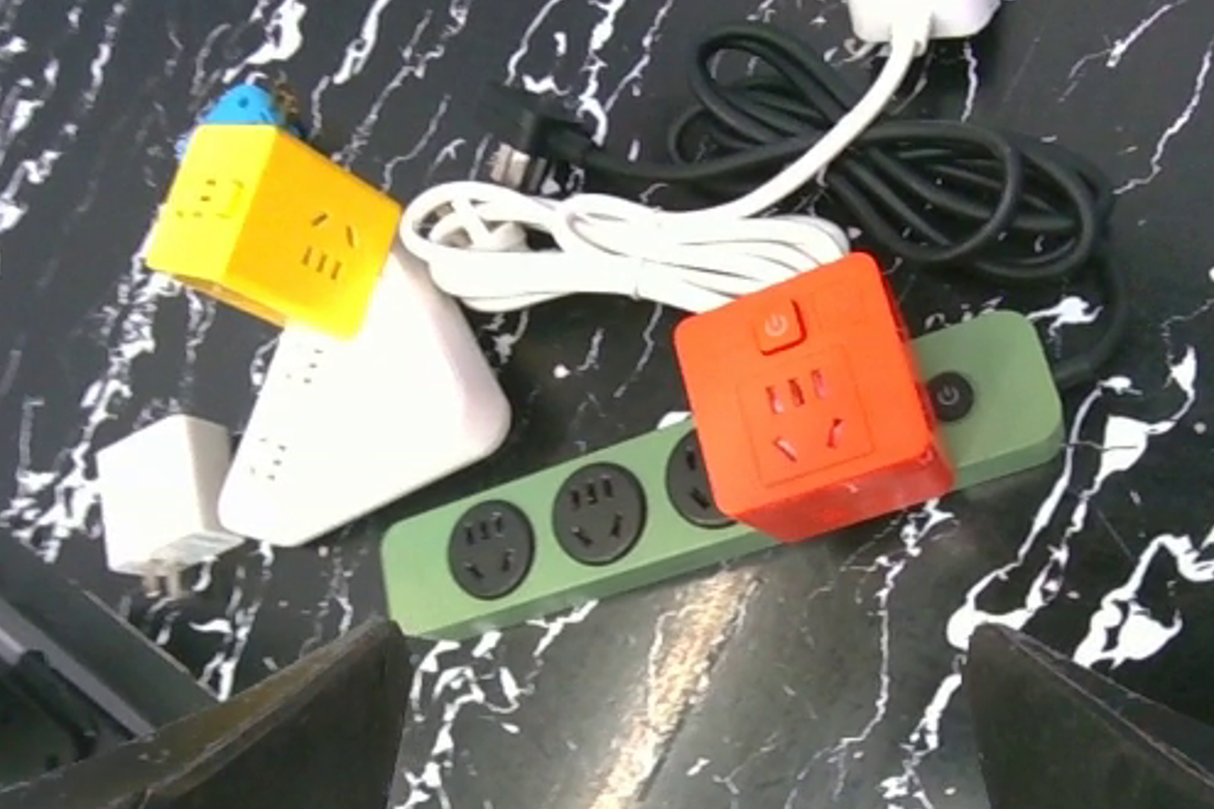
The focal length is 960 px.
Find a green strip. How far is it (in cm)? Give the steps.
Position in the image: (567, 535)
Endpoints: (549, 470), (588, 597)
Apparent size = √((588 − 549)² + (597 − 470)²) = 133 px
Real size ≈ 4.8 cm
Distance from the camera = focal length × real size ÷ apparent size = 960 × 4.8 ÷ 133 = 34.6 cm
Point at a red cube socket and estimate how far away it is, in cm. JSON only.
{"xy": [808, 398], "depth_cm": 25.4}
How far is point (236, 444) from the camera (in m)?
0.44
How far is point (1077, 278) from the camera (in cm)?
32.3
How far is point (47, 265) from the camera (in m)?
0.51
